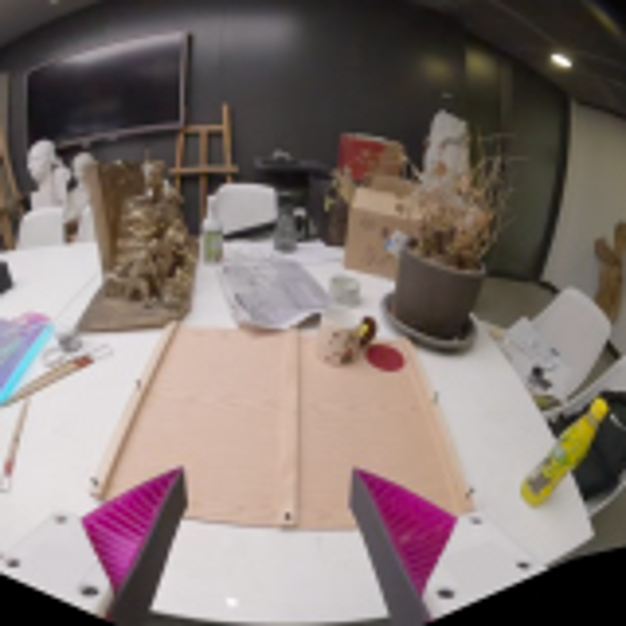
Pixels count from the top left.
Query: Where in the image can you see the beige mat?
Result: [256, 420]
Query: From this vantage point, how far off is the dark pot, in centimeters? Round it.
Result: 74 cm
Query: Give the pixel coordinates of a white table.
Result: [264, 577]
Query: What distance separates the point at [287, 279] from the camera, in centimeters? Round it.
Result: 100 cm
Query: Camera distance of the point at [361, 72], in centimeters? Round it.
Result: 223 cm
